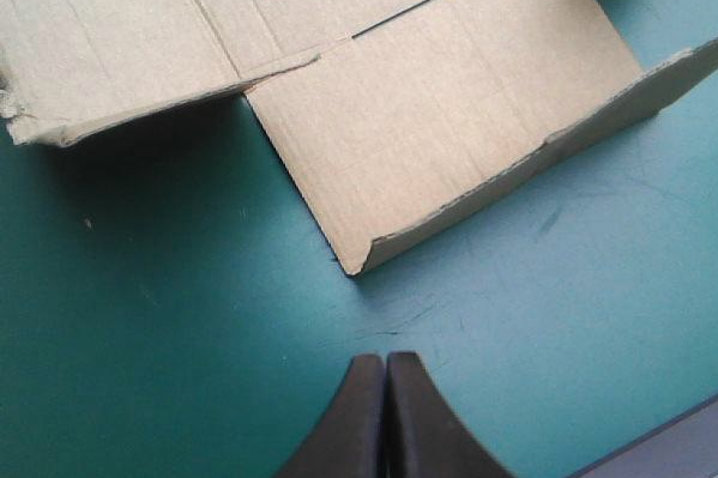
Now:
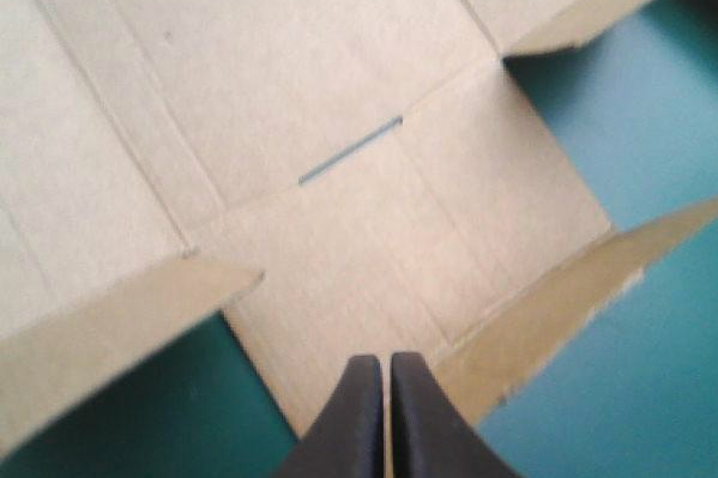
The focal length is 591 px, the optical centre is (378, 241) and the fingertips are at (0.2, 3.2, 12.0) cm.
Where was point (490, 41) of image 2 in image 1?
out of view
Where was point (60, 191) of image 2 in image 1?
[133, 20]
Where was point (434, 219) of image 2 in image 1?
[482, 79]
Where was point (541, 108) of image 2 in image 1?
out of view
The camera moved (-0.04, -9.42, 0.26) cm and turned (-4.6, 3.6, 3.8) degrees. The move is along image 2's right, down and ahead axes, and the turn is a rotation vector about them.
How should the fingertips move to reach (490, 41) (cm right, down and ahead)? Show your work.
In image 1: out of view, so can't triangulate
Depth by eye ≈ 29.8 cm
Right of the camera = (x - centre x) · depth / focal length = (490 - 378) · 29.8 / 591 = 5.6 cm
Down from the camera = (y - centre y) · depth / focal length = (41 - 241) · 29.8 / 591 = -10.1 cm
Offset = (right, down, depth) - fingertips = (5.6, -10.1, 29.8) - (0.2, 3.2, 12.0) = (5.4, -13.3, 17.8) cm
Is that point where the fingertips would close? no
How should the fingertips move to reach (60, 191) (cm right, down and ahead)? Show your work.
In image 1: (133, 20)
Lens distortion: small
With the camera's turn undone = (133, 20) rotated by (4.6, -3.6, -3.8) degrees = (62, -24)
Disparity in y = -24 - 191 = -215 px
Pixels from centre = -24 - 241 = -265 px
Depth = (focal length · move down - pixels from centre · move ahead) / disparity = (591 · (-9.42) - (-265) · 0.26) / (-215) = (-5567.22 - (-68.9)) / (-215) = -5498.32 / (-215) = 25.6 cm
Right of the camera ≈ -13.6 cm
Down from the camera ≈ -2.1 cm
Offset = (right, down, depth) - fingertips = (-13.6, -2.1, 25.6) - (0.2, 3.2, 12.0) = (-13.8, -5.3, 13.6) cm
Is that point where the fingertips would close? no
